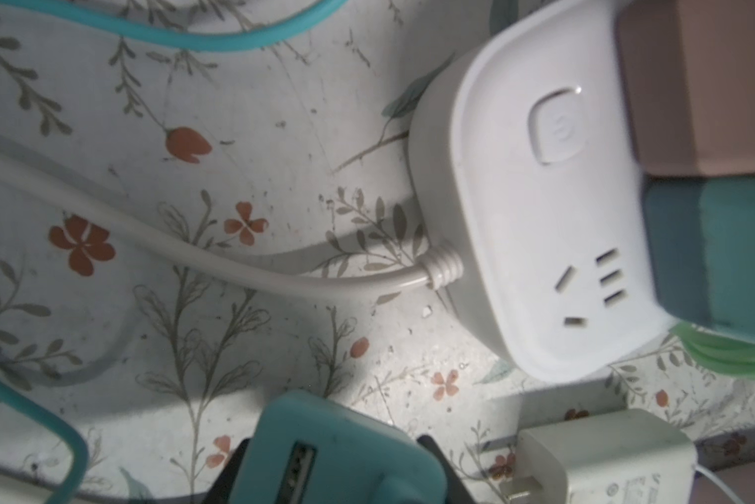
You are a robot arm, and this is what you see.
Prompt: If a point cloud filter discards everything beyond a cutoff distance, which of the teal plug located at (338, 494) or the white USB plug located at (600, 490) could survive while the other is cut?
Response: the teal plug

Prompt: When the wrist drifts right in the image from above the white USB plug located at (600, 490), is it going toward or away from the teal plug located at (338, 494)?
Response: away from

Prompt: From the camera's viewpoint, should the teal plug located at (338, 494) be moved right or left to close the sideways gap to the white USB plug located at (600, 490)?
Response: right

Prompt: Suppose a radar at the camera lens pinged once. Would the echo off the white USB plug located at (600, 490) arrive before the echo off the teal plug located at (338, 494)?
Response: no

